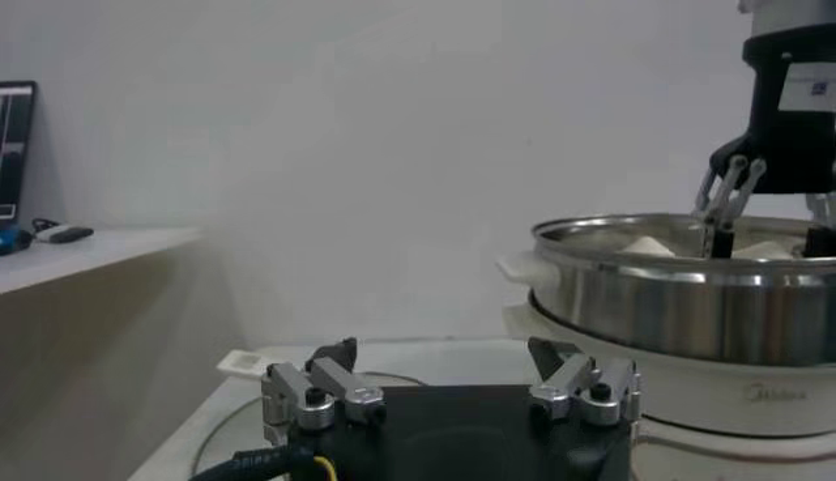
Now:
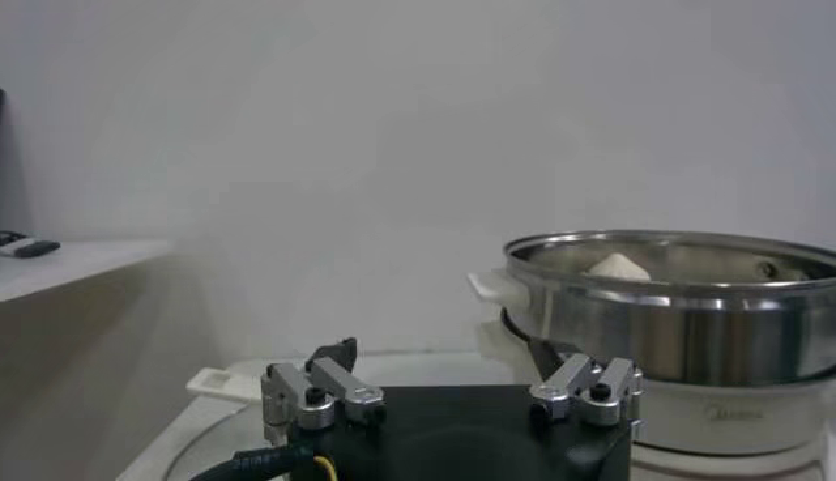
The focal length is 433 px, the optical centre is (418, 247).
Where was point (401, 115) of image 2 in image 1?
[424, 100]
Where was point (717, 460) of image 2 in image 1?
[756, 442]
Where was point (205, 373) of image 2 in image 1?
[235, 354]
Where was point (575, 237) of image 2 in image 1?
[603, 221]
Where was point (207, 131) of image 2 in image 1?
[231, 119]
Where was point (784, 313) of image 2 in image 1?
[828, 289]
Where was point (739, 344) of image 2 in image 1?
[781, 322]
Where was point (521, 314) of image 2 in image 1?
[552, 294]
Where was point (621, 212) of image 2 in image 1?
[648, 196]
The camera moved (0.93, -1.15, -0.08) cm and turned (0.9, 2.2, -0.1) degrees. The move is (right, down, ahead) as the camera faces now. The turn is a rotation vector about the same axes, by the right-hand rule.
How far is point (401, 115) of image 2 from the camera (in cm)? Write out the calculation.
Same point in image 1: (424, 100)
Lens distortion: small
Corrected for the turn = (424, 100) rotated by (-0.9, -2.2, 0.1) degrees = (408, 108)
Parallax in x = 408 - 401 = 7 px, too small to triangulate
Depth ≈ 67.1 cm
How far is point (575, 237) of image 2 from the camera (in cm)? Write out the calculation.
Same point in image 1: (603, 221)
Lens distortion: small
Corrected for the turn = (603, 221) rotated by (-0.9, -2.2, 0.1) degrees = (584, 228)
Parallax in x = 584 - 575 = 9 px, too small to triangulate
Depth ≈ 52.5 cm
